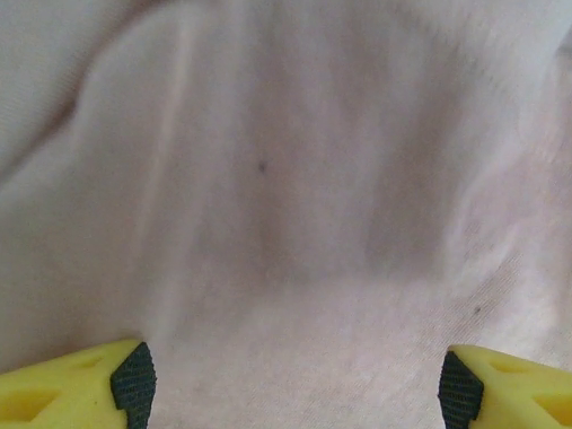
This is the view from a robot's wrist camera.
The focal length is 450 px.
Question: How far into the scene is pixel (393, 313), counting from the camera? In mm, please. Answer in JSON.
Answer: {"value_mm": 121}

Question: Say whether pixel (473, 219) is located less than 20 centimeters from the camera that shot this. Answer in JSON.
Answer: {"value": true}

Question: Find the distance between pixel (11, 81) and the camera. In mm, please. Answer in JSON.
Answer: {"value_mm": 86}

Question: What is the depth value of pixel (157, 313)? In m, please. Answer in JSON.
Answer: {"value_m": 0.104}

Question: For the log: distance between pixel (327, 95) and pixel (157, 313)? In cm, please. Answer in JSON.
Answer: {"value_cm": 6.4}

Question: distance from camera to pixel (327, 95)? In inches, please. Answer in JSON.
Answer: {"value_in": 4.1}

